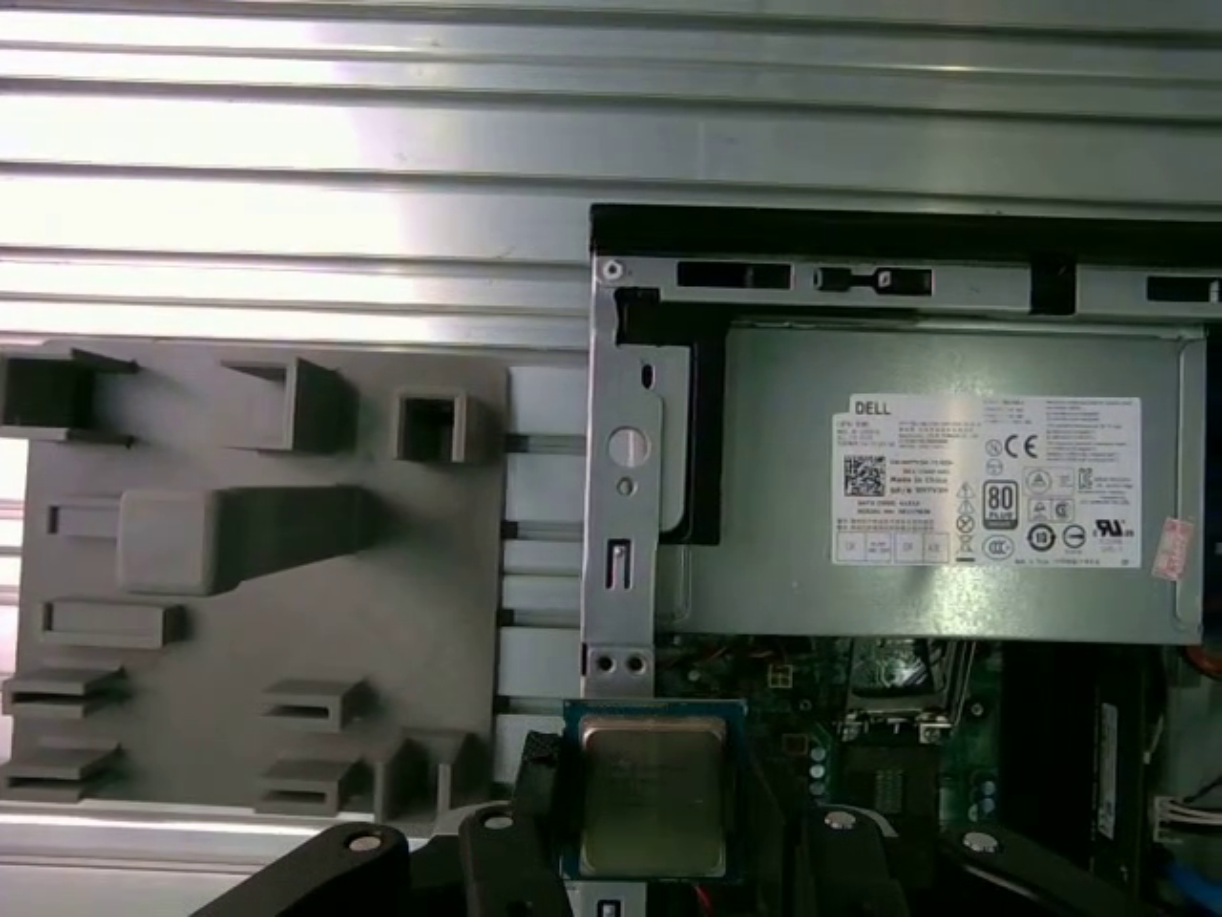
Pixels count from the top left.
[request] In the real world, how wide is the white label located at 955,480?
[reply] About 4.2 centimeters.
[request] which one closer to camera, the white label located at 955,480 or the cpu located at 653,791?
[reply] The cpu is closer.
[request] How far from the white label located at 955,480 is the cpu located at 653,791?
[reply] It's about 10.5 centimeters.
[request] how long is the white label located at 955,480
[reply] I'd put the white label located at 955,480 at 7.8 centimeters.
